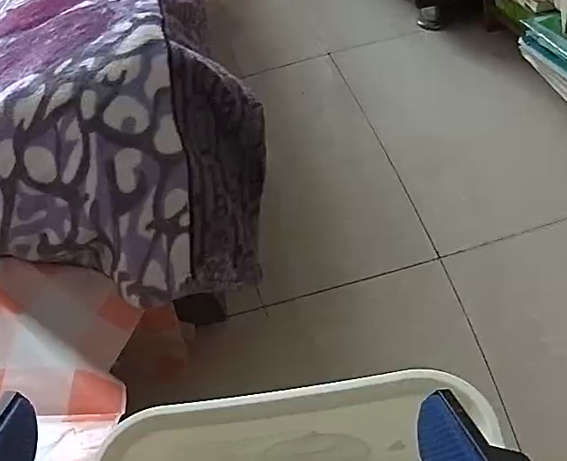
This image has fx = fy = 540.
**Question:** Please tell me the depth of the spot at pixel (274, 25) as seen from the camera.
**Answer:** 1265 mm.

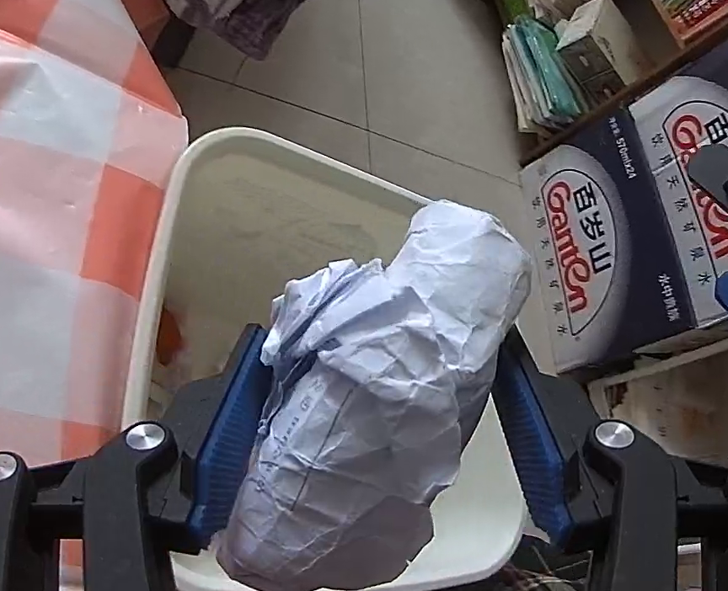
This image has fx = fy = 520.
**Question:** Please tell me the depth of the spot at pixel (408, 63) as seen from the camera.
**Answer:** 797 mm.

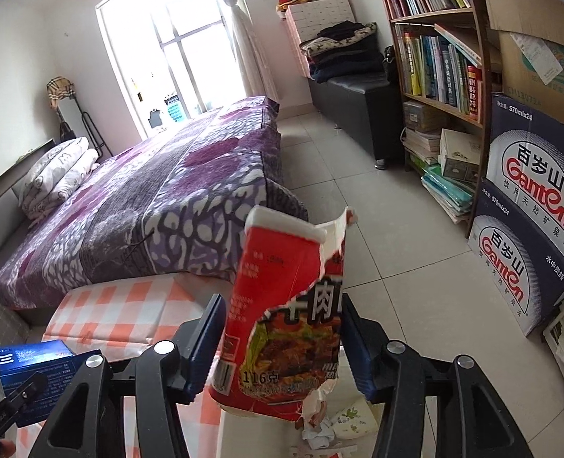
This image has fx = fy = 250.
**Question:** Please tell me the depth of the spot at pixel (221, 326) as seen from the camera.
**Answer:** 98 mm.

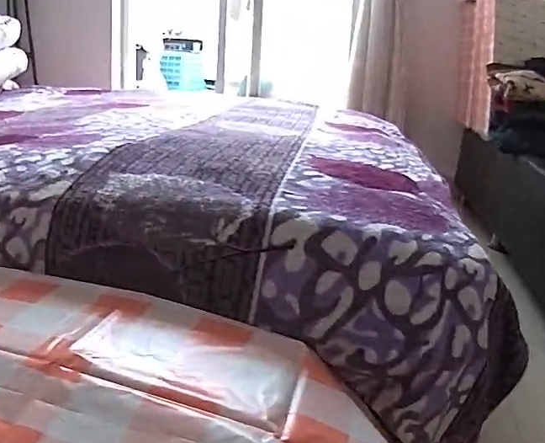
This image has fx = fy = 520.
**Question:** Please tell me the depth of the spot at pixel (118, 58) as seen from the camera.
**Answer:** 2616 mm.

